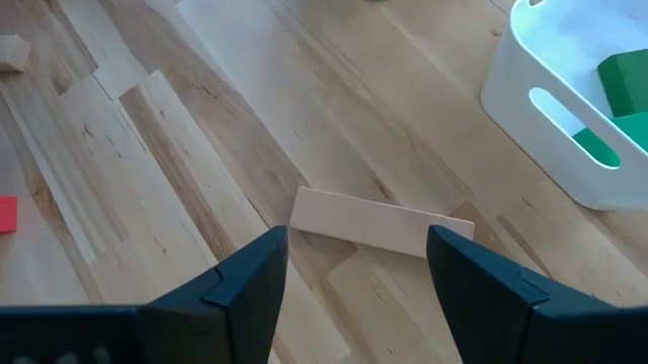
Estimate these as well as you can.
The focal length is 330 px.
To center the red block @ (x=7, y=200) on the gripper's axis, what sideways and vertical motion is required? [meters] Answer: Left by 0.276 meters and down by 0.051 meters
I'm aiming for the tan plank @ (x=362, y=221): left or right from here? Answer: Right
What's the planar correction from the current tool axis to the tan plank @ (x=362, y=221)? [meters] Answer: Right by 0.012 meters and down by 0.052 meters
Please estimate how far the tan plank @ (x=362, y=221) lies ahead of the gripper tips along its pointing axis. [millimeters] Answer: 113 millimeters
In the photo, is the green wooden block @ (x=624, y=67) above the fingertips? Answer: Yes
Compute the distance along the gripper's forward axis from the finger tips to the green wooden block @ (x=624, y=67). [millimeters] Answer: 139 millimeters
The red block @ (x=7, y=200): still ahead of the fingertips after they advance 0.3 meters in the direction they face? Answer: No
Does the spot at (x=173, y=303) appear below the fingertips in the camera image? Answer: Yes
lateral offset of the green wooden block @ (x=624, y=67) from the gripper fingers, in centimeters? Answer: Right by 18.8 centimeters
